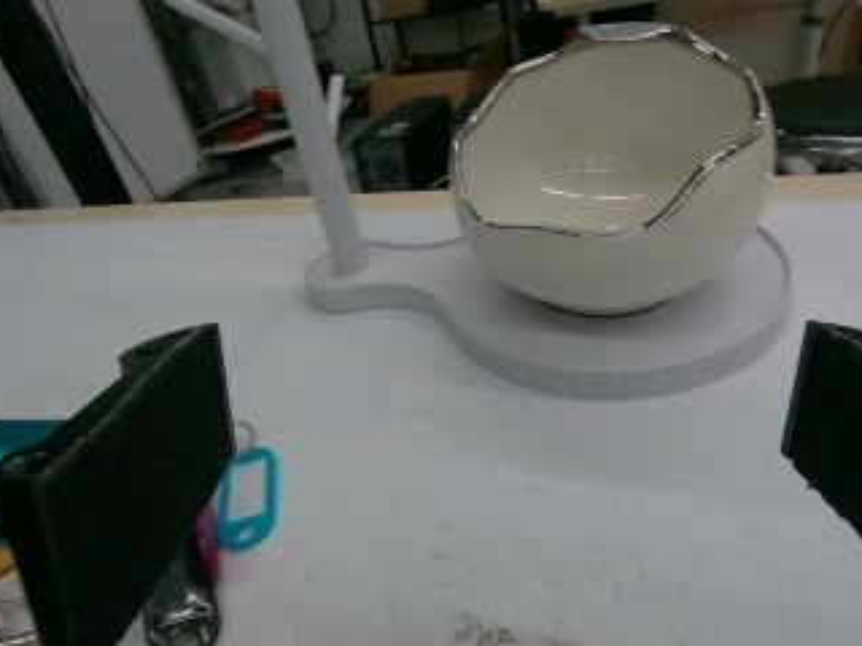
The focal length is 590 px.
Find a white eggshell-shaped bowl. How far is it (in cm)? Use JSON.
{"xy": [612, 189], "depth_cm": 29.4}
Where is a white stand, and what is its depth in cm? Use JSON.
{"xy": [628, 359], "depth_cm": 23.7}
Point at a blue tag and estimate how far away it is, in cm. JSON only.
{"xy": [249, 496], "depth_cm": 22.9}
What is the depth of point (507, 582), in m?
0.183
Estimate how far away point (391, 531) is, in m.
0.206
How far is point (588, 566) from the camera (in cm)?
18.3
